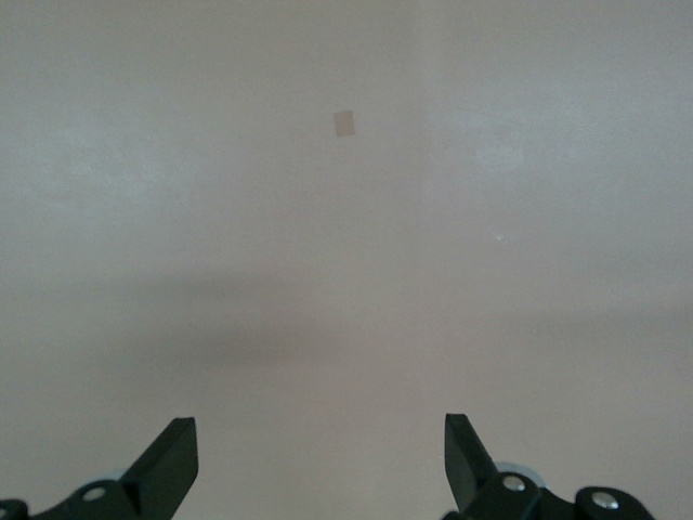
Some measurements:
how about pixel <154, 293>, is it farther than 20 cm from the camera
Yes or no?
yes

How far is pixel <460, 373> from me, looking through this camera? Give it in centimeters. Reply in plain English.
Close to 57.4 cm.

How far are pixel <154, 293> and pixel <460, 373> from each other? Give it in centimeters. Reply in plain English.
They're about 43.2 cm apart.

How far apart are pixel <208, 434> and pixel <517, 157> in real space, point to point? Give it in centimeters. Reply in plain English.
Around 56.6 cm, point to point.

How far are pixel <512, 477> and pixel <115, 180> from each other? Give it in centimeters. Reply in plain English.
About 58.3 cm apart.

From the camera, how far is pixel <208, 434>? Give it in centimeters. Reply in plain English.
Roughly 60.0 cm from the viewpoint.

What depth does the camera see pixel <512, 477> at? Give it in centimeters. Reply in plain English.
Pixel <512, 477> sits about 10.3 cm away.

